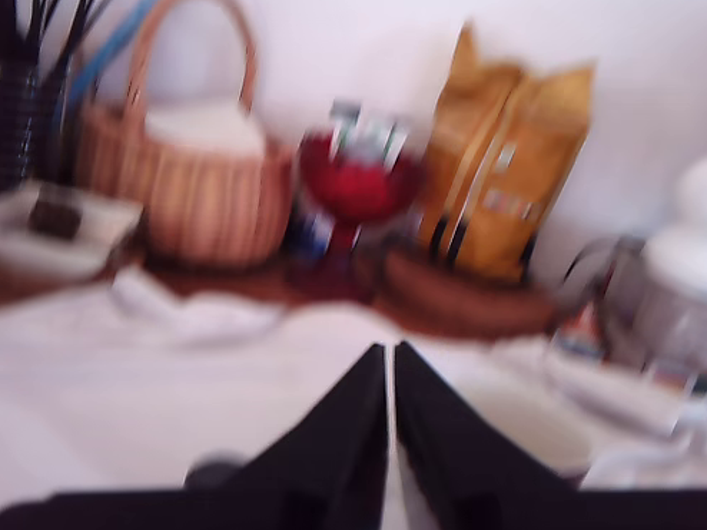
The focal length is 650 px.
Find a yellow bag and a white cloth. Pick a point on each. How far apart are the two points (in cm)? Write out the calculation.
Yellow bag: pixel (511, 128), depth ≈ 63.2 cm
White cloth: pixel (53, 393), depth ≈ 37.7 cm
Gap in the image plane ≈ 37.4 cm
Depth gap = 63.2 - 37.7 = 25.5 cm
Total distance = √(gap in the image plane² + depth gap²) = √(37.4² + 25.5²) = 45.3 cm
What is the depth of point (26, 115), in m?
0.576
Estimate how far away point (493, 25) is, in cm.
68.7
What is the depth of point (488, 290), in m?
0.660
